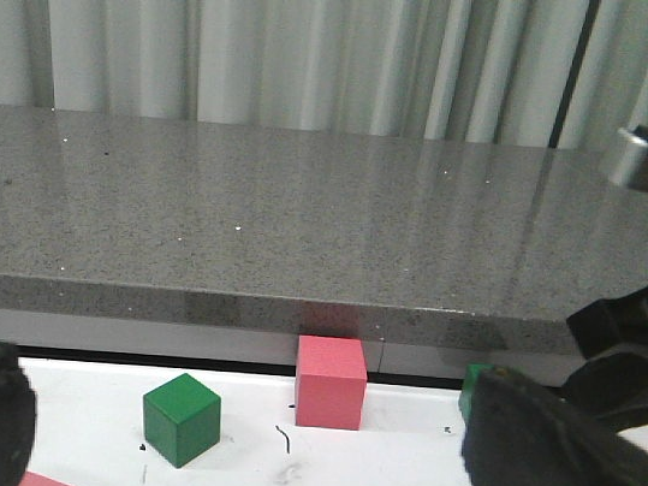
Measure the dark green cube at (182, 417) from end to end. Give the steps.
True span ≈ 7.2 cm
Opposite edges: (147, 441), (216, 395)
Apparent span = sqrt((216 - 147)^2 + (441 - 395)^2) = 83 px
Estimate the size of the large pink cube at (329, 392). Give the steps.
True span ≈ 8.1 cm
Opposite edges: (327, 427), (334, 338)
Apparent span = sqrt((334 - 327)^2 + (427 - 338)^2) = 89 px
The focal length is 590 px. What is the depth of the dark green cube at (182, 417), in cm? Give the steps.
Distance = focal length * true span / apparent span = 590 * 7.2 / 83 = 51.2 cm
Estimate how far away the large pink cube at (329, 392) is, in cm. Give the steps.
Distance = focal length * true span / apparent span = 590 * 8.1 / 89 = 53.7 cm
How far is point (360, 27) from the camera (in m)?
1.063
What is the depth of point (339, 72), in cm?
109.7
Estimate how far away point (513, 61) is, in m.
1.089
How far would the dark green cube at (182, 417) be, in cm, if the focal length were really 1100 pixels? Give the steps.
Distance = focal length * true span / apparent span = 1100 * 7.2 / 83 = 95.4 cm
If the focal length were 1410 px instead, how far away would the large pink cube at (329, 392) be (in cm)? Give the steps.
Distance = focal length * true span / apparent span = 1410 * 8.1 / 89 = 128.3 cm
